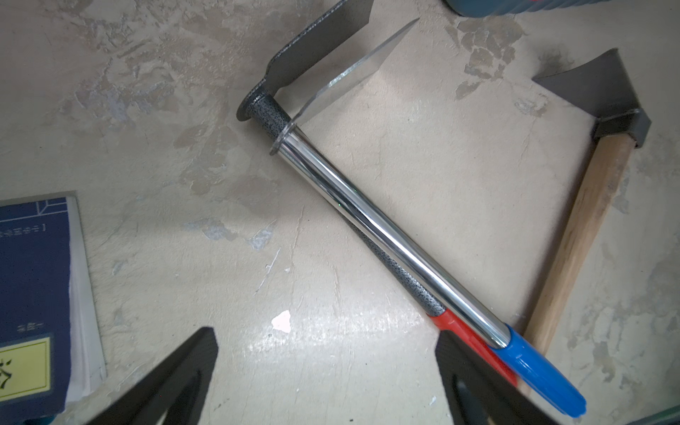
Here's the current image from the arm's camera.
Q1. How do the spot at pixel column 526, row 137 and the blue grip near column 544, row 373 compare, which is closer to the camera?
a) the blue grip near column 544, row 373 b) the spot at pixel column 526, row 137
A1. a

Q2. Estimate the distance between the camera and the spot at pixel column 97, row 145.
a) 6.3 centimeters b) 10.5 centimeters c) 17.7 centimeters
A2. c

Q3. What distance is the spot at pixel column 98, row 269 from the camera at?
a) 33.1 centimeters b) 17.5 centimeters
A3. b

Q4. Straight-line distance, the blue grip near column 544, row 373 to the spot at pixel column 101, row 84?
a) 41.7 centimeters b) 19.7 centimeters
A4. a

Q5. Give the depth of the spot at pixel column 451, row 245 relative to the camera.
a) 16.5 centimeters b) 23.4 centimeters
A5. b

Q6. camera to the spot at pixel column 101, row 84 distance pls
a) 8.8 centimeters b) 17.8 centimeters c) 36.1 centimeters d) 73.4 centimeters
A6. b

